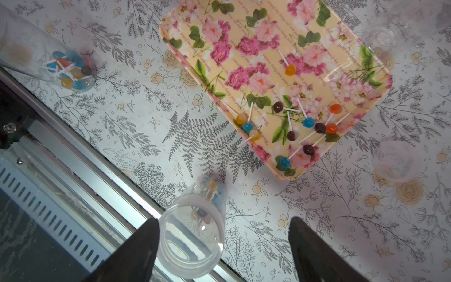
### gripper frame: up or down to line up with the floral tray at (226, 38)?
up

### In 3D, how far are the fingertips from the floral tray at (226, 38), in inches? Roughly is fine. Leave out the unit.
10

